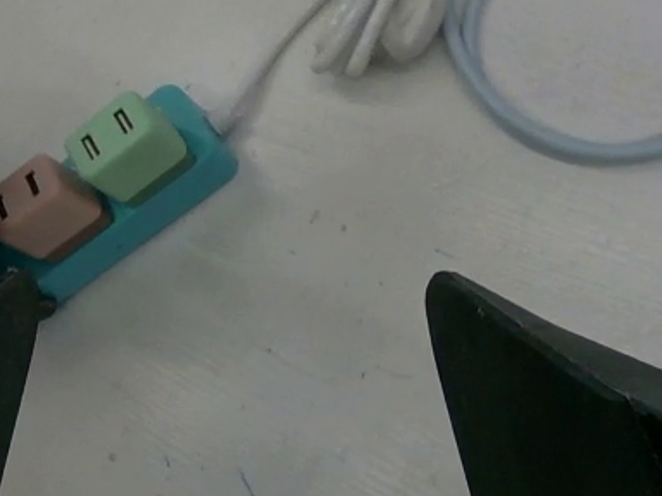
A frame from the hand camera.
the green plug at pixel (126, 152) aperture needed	1.7 in
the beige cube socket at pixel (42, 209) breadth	1.7 in
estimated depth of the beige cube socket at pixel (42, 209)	11.7 in
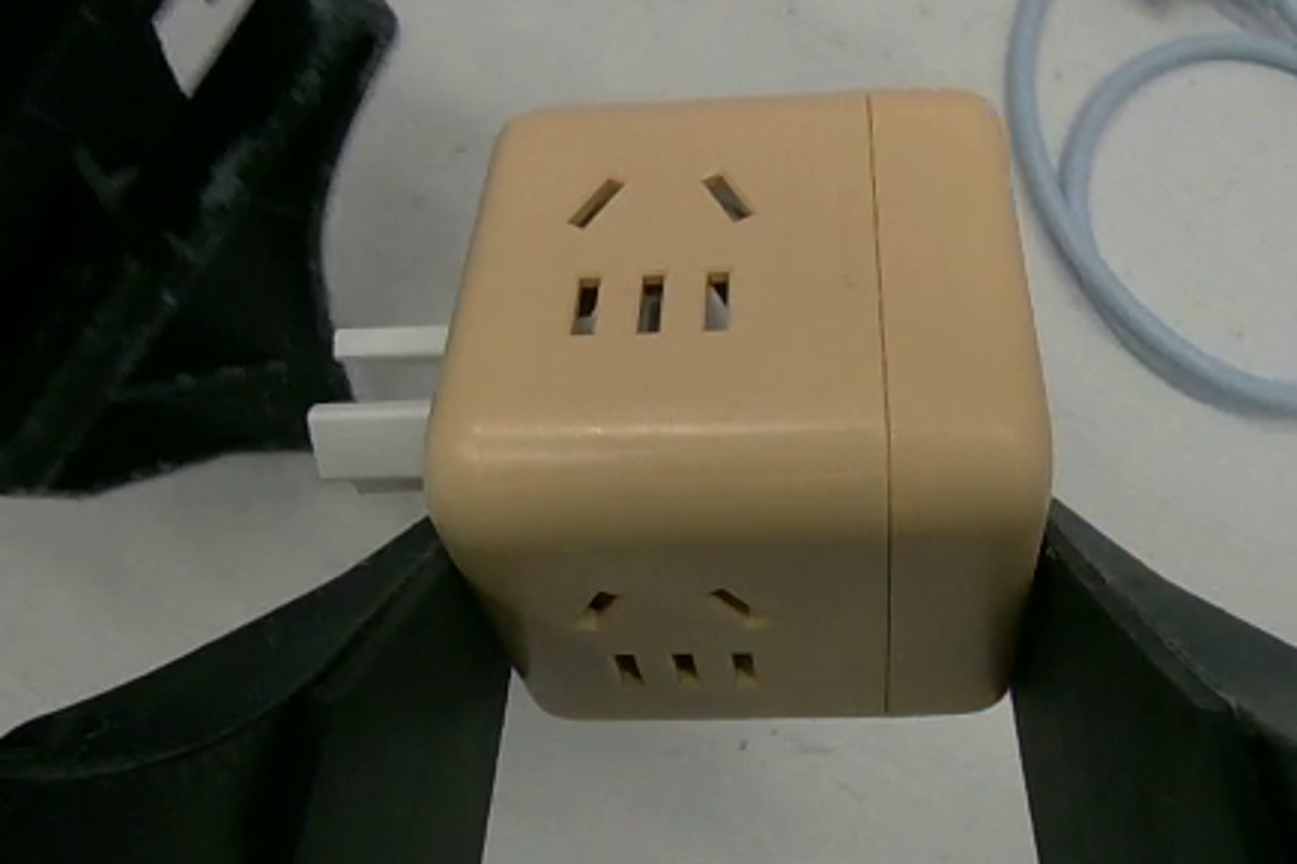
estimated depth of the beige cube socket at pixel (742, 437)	4.0 in
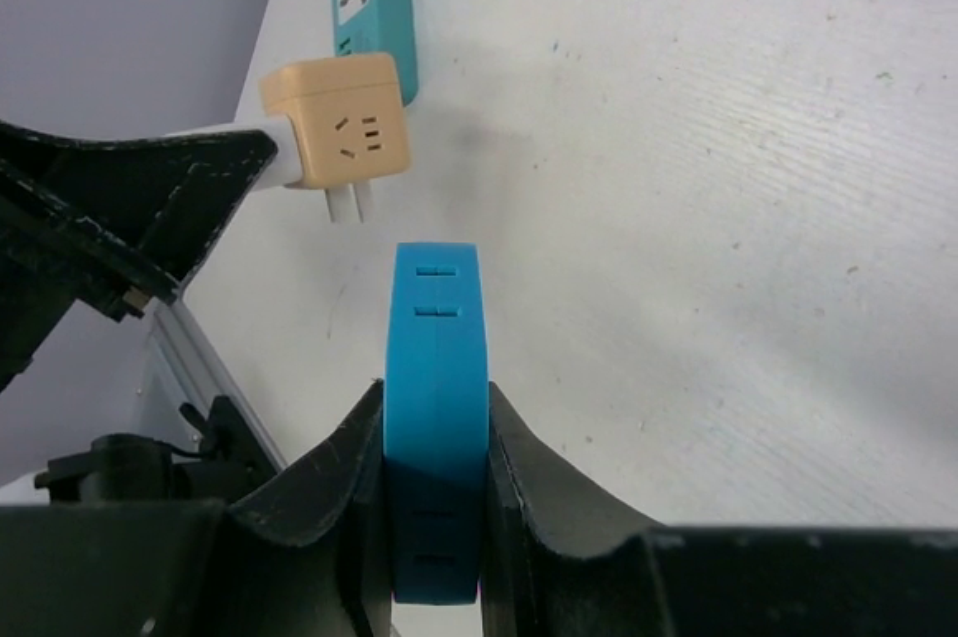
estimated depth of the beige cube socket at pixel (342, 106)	11.7 in
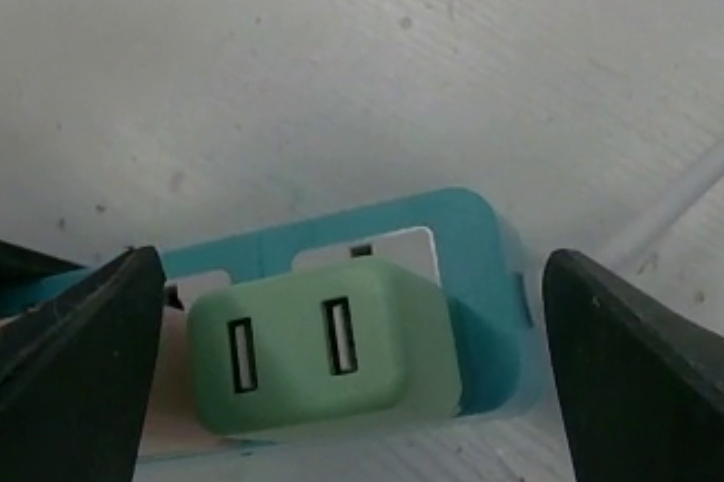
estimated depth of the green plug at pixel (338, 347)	6.1 in
